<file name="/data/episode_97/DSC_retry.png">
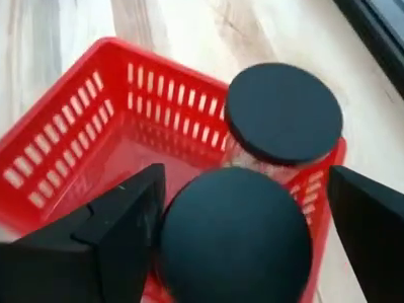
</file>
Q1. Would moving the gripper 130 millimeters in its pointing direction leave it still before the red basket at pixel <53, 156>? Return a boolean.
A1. False

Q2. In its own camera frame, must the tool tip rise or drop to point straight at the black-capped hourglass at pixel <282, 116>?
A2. Up

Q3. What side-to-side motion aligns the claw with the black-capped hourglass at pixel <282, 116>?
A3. Right 14 millimeters

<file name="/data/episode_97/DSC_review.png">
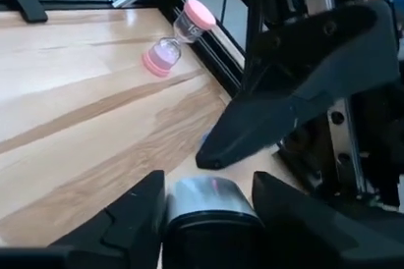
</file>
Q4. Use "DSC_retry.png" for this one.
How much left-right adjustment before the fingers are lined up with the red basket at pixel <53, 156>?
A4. Left 101 millimeters

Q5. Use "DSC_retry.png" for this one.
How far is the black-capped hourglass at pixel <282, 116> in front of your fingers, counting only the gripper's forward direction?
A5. 21 millimeters

